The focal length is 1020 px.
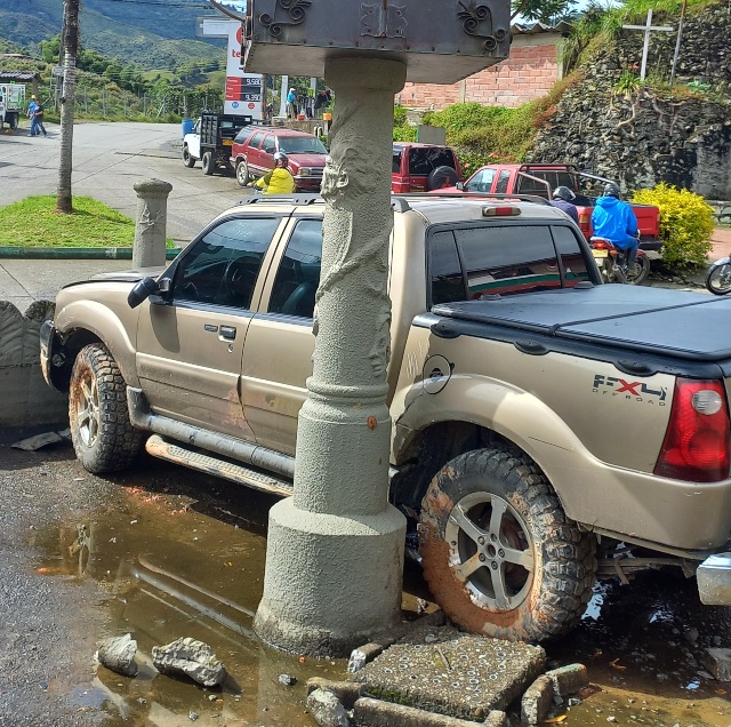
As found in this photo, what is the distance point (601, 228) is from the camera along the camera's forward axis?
47.6 feet

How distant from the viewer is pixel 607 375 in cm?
415

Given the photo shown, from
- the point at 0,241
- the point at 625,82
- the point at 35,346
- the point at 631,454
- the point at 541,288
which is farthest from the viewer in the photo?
the point at 625,82

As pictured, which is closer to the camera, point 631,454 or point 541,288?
point 631,454

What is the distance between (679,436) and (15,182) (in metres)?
25.7

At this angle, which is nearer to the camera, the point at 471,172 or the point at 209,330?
the point at 209,330

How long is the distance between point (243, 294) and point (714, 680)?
3204 millimetres

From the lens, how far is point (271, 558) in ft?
15.5

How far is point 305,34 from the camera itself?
13.8 feet

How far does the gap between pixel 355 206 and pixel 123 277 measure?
2.73 metres

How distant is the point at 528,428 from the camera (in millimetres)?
4367

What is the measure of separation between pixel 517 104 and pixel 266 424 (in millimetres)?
26082

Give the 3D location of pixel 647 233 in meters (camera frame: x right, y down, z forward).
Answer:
(4.54, -2.09, 16.41)

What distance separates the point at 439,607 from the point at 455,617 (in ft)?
0.58

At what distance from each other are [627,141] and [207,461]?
68.3 feet

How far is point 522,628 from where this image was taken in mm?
4449

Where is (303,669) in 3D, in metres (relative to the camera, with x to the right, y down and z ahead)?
(-0.27, 1.34, 4.46)

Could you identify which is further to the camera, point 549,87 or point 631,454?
point 549,87

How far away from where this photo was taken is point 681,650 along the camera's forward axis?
4789 millimetres

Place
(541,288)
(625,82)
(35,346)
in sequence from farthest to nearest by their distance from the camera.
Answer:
1. (625,82)
2. (35,346)
3. (541,288)

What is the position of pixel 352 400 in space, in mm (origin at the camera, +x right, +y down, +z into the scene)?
(-59, 168, 4598)

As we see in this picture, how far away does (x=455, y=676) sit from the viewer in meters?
4.09

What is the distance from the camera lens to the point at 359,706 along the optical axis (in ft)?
13.0
